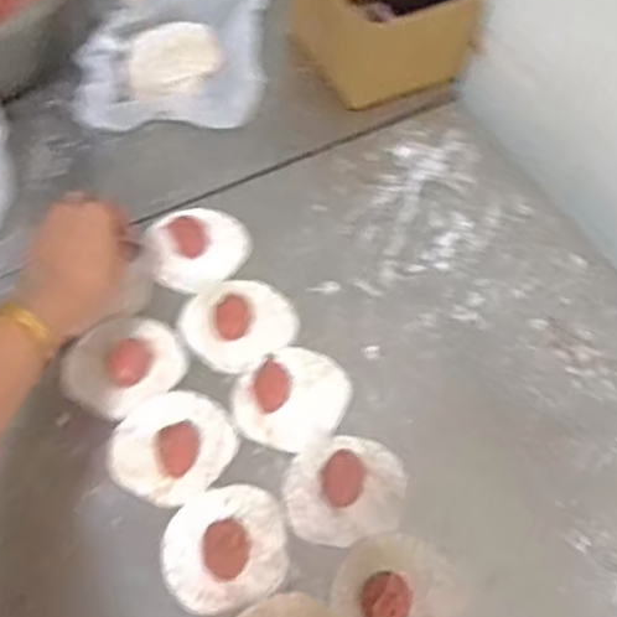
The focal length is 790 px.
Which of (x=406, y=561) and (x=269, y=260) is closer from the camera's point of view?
(x=406, y=561)

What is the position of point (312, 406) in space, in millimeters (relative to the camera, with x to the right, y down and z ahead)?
(3, 75, 612)

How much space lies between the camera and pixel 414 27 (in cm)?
73.6

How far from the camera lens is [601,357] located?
26.00 inches

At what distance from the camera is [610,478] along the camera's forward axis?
0.610 metres

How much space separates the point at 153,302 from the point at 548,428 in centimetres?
32.8

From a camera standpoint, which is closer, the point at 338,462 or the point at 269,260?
the point at 338,462

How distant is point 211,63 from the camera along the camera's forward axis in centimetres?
72.3

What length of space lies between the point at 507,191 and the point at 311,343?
0.820 feet

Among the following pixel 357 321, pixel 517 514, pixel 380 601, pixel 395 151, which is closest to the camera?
pixel 380 601

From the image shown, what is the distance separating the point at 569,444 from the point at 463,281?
0.156 metres

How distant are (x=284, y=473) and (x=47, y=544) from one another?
6.75 inches

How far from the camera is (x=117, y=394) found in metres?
0.596

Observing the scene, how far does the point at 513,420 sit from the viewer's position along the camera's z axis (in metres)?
0.628

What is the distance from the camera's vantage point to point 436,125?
77.0 centimetres

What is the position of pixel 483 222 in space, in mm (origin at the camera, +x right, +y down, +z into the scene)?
(158, -79, 721)

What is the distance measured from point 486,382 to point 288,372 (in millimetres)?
159

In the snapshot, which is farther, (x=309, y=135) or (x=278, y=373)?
(x=309, y=135)

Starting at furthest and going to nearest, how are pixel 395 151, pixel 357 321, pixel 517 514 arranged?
1. pixel 395 151
2. pixel 357 321
3. pixel 517 514

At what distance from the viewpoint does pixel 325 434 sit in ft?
1.982

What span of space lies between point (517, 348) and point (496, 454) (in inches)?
3.69

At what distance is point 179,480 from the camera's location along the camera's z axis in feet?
1.882

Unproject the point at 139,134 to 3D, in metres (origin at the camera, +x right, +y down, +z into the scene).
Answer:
(-0.160, -0.165, 0.728)
